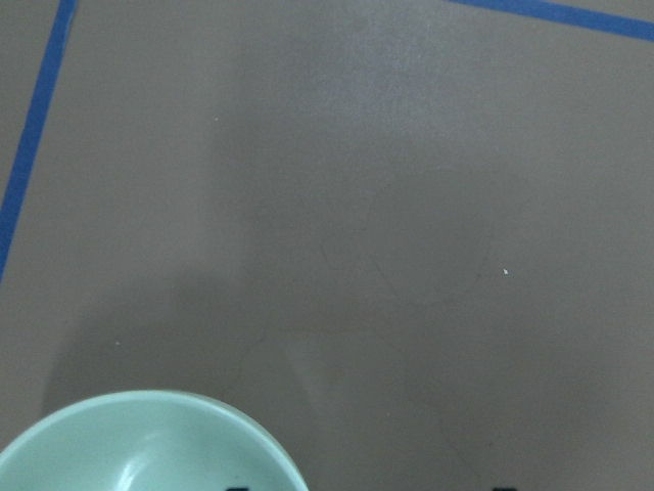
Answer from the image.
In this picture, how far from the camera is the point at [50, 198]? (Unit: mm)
The point at [50, 198] sits about 229 mm away.
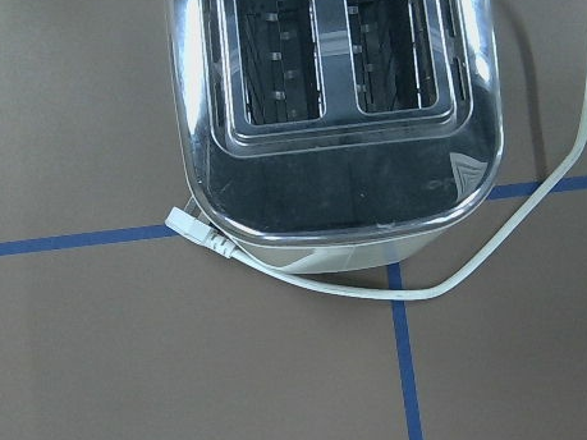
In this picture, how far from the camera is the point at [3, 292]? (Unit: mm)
The point at [3, 292] sits about 460 mm away.
